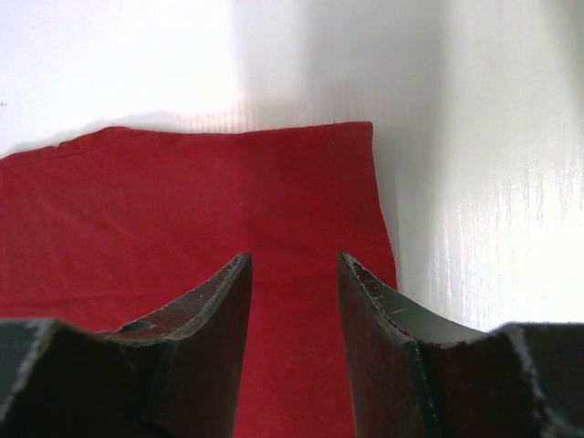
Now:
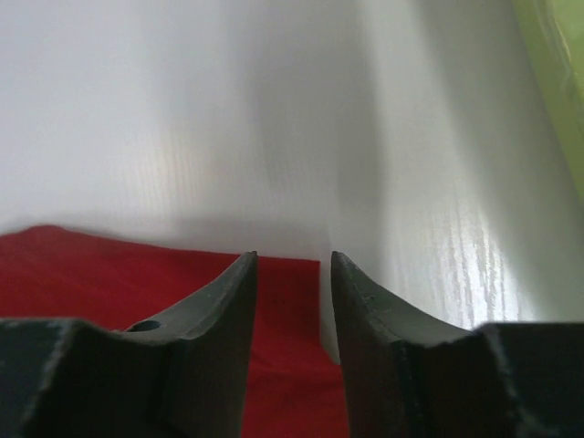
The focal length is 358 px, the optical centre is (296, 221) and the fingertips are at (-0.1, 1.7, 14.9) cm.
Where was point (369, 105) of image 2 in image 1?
out of view
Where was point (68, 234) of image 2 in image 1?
[134, 132]
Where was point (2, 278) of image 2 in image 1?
[80, 176]
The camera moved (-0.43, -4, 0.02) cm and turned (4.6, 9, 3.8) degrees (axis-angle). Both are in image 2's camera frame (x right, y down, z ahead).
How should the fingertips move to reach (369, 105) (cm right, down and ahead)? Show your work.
Same point in image 1: out of view, so can't triangulate
Depth by eye ≈ 16.8 cm
Right of the camera = (x - centre x) * depth / focal length = (369 - 296) * 16.8 / 358 = 3.4 cm
Down from the camera = (y - centre y) * depth / focal length = (105 - 221) * 16.8 / 358 = -5.4 cm
From the fingertips = (right, down, depth) - fingertips = (3.4, -5.4, 16.8) - (-0.1, 1.7, 14.9) = (3.5, -7.1, 1.9) cm
Would closing now pinch that exact spot? no
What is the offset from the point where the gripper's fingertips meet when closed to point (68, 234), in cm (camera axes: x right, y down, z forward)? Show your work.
Same point in image 1: (134, 132)
Lens distortion: small
Without the rotation = (134, 132) rotated by (-4.6, -9, -3.8) degrees = (59, 169)
Disparity in y = 169 - 234 = -65 px
Pixels from centre = 169 - 221 = -52 px
Depth = (focal length * move down - pixels from centre * move ahead) / disparity = (358 * (-4) - (-52) * 0.02) / (-65) = (-1432 - (-1.04)) / (-65) = -1430.96 / (-65) = 22.0 cm
Right of the camera ≈ -14.2 cm
Down from the camera ≈ 0.8 cm
From the fingertips = (right, down, depth) - fingertips = (-14.2, 0.8, 22.0) - (-0.1, 1.7, 14.9) = (-14.1, -0.9, 7.1) cm
Would closing now pinch that exact spot? no
